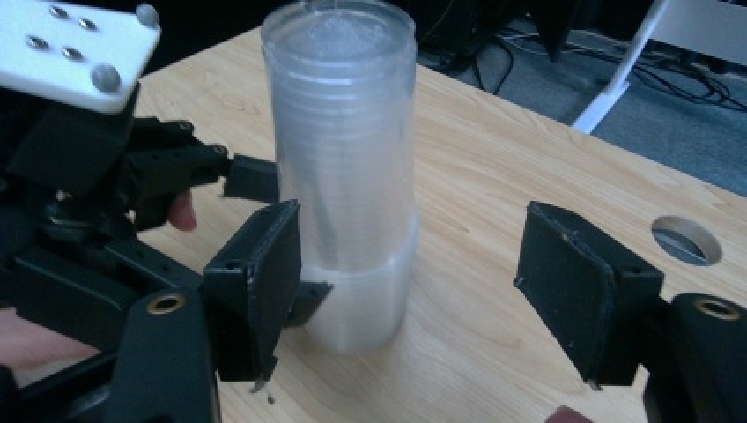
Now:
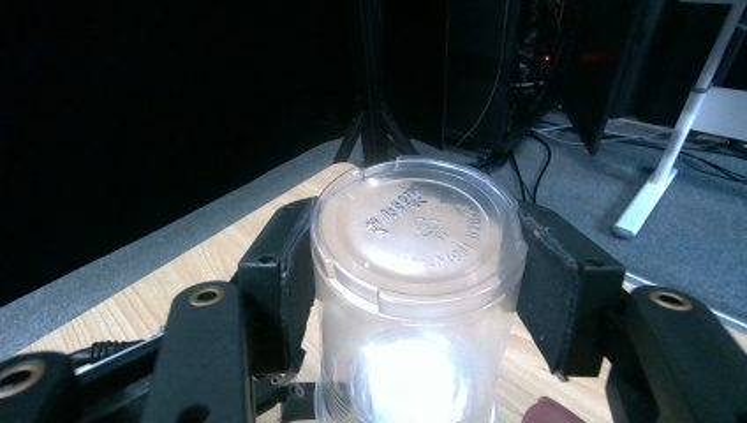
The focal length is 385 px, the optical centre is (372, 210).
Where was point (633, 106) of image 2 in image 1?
[597, 18]
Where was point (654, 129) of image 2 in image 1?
[614, 42]
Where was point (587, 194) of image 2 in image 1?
[543, 103]
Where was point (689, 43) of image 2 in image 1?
out of view
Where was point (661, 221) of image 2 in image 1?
[608, 130]
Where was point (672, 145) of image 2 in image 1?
[629, 55]
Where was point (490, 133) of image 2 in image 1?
[455, 32]
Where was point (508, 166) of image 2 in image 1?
[470, 71]
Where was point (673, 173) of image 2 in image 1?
[626, 86]
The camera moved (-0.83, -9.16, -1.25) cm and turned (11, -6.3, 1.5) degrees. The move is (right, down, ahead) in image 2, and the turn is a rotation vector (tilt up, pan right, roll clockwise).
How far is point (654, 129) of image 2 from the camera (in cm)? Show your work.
In image 1: (614, 42)
Lens distortion: small
With the camera's turn undone = (614, 42) rotated by (-11, 6.3, -1.5) degrees = (655, 108)
Disparity in y = 108 - 129 = -21 px
Pixels from centre = 108 - 210 = -102 px
Depth = (focal length * move down - pixels from centre * move ahead) / disparity = (385 * (-9.16) - (-102) * (-1.25)) / (-21) = (-3526.6 - 127.5) / (-21) = -3654.1 / (-21) = 174.0 cm
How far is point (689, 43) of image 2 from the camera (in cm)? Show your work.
In image 1: out of view, so can't triangulate
Depth by eye ~ 156.3 cm
